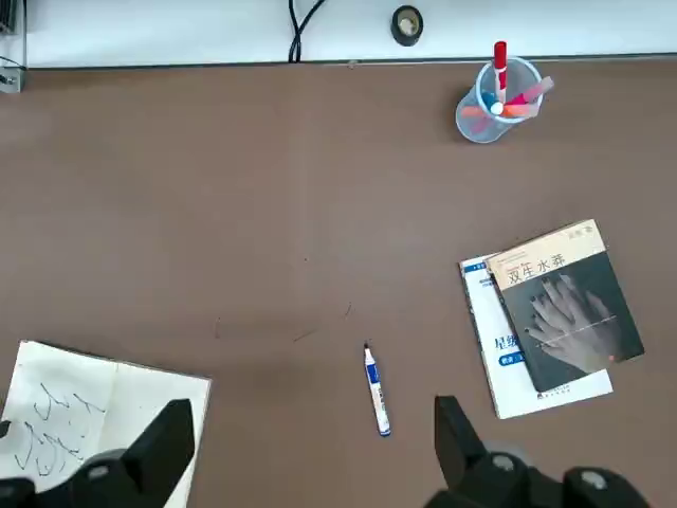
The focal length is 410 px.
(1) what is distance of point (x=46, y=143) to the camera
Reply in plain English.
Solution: Along the camera's viewing axis, point (x=46, y=143) is 62.6 centimeters out.
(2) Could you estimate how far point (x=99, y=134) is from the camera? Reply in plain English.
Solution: Point (x=99, y=134) appears at a camera distance of 62.6 centimeters.
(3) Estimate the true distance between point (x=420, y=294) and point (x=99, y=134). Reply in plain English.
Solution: From point (x=420, y=294) to point (x=99, y=134) it is 54.8 centimeters.
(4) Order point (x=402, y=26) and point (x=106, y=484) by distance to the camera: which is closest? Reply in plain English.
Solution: Comparing how far point (x=402, y=26) and point (x=106, y=484) are from the camera, the nearer is point (x=106, y=484).
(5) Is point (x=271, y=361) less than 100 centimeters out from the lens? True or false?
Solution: true
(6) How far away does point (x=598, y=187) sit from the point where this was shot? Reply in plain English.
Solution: Along the camera's viewing axis, point (x=598, y=187) is 62.4 centimeters out.
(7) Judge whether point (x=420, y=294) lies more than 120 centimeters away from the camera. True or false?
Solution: false
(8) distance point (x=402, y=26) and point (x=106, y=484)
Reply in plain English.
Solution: The Euclidean distance from point (x=402, y=26) to point (x=106, y=484) measures 68.9 centimeters.
